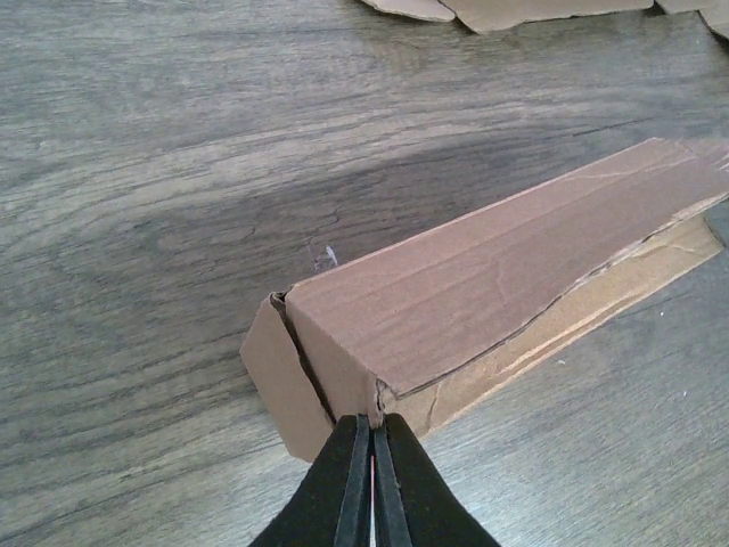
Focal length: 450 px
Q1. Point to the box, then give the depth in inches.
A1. (x=501, y=286), 4.5 in

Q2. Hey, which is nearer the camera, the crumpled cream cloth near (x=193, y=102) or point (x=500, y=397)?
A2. No crumpled cream cloth in this image.

